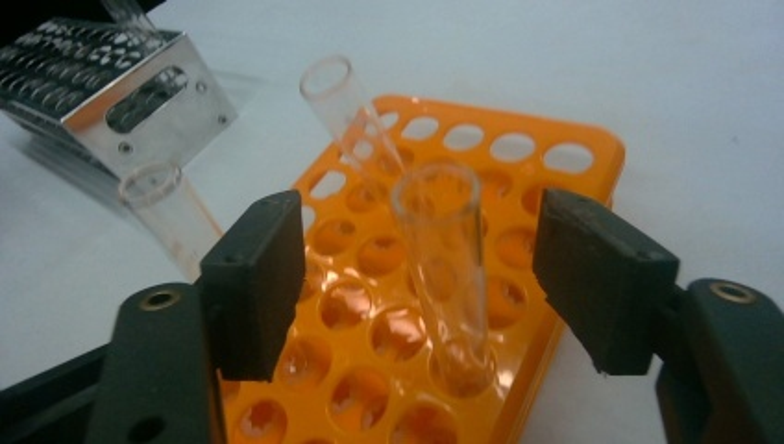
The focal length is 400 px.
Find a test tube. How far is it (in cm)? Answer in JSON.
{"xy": [159, 195], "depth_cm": 9.1}
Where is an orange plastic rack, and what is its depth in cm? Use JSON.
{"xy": [355, 393], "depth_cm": 12.2}
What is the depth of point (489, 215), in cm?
14.6
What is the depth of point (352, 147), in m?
0.117
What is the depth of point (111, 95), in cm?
25.7
